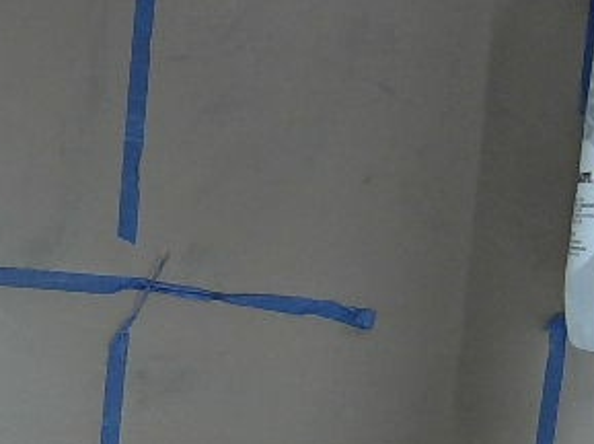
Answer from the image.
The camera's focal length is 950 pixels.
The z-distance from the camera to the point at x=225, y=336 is 50.2 cm.
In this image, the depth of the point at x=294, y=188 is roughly 51.1 cm.
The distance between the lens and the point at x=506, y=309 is 53.1 cm.
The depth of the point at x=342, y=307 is 51.4 cm.
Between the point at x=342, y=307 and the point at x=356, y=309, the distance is 0.8 cm.
